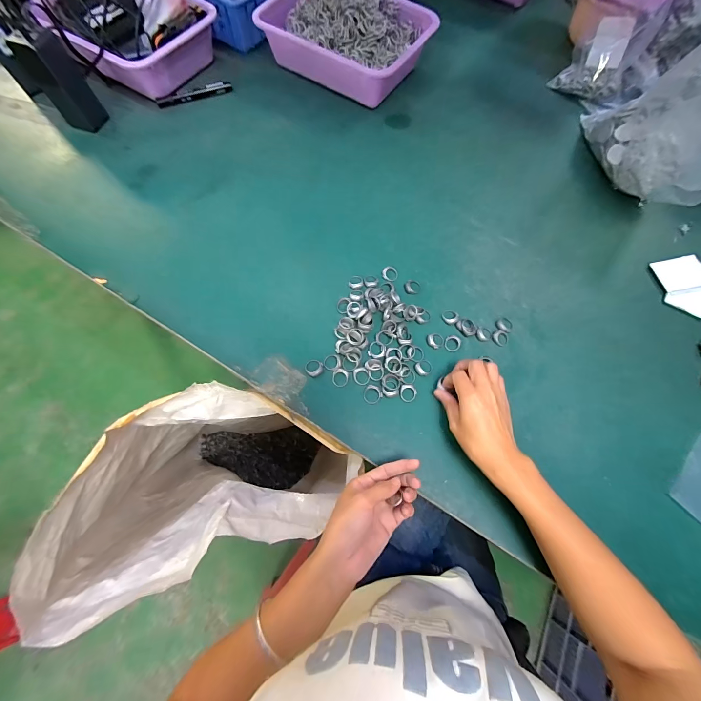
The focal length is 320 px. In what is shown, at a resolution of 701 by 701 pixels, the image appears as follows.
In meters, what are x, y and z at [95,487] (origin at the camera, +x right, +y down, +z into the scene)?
(-0.372, 0.200, 0.468)

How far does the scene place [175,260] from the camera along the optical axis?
500 millimetres

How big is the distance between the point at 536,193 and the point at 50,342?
159.3 centimetres

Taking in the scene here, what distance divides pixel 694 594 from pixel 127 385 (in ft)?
4.847

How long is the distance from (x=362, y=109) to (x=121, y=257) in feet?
1.710

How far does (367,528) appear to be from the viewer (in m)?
0.316

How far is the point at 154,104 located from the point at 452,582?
0.951 metres

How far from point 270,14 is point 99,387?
48.44 inches

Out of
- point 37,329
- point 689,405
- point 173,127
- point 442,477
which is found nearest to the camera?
point 442,477

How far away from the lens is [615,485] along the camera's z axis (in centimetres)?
38.6

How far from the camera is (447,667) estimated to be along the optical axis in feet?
0.724

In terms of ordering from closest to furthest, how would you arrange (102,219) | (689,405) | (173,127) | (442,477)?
1. (442,477)
2. (689,405)
3. (102,219)
4. (173,127)

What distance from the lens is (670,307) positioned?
0.485m

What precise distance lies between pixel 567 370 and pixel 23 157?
3.157ft

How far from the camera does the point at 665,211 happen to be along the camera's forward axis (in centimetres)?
55.9

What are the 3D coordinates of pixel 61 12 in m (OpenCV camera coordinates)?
(-0.502, -0.587, 0.558)

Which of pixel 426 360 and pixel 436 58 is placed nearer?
pixel 426 360

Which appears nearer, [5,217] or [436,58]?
[5,217]

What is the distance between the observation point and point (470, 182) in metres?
0.568

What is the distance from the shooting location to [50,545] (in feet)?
1.349

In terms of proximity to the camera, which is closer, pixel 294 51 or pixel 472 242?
pixel 472 242

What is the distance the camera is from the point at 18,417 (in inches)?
46.20

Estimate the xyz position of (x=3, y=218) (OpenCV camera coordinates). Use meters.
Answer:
(-0.579, -0.219, 0.535)
